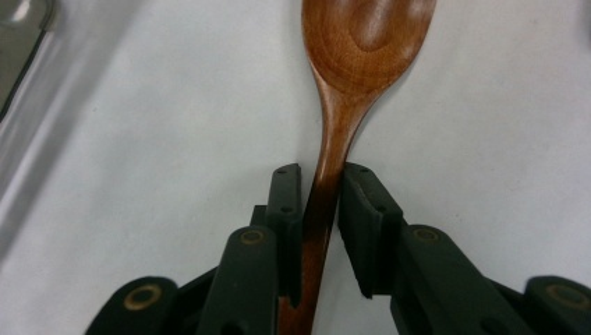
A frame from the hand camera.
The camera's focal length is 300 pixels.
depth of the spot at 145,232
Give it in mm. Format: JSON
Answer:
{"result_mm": 110}
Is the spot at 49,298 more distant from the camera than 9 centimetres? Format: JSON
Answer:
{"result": true}
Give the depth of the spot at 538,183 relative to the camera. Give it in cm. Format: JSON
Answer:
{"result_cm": 11}
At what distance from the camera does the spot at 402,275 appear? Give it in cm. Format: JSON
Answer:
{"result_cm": 7}
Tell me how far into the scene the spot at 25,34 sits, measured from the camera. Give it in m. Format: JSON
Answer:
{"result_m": 0.10}
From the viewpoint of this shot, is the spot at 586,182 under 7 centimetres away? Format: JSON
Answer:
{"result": false}
